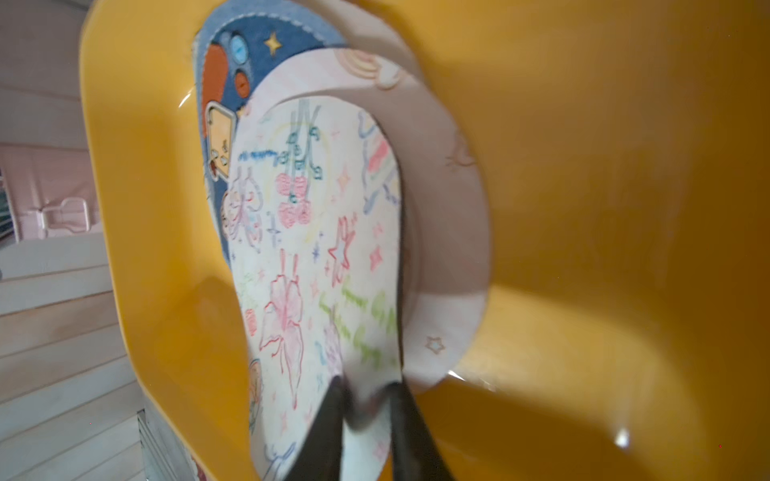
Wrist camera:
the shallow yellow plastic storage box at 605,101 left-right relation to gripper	right
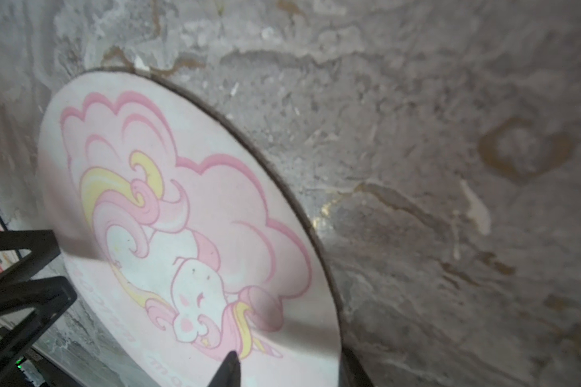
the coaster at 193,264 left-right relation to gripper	left
